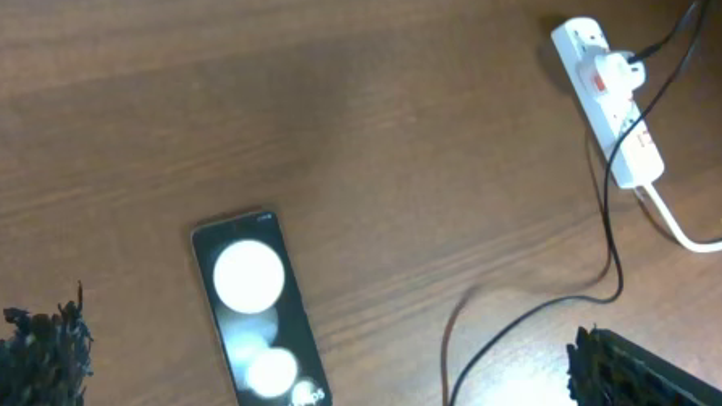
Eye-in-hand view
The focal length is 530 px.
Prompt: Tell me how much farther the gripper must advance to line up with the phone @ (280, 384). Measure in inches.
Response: 8.4 in

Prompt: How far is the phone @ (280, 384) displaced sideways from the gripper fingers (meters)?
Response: 0.045 m to the left

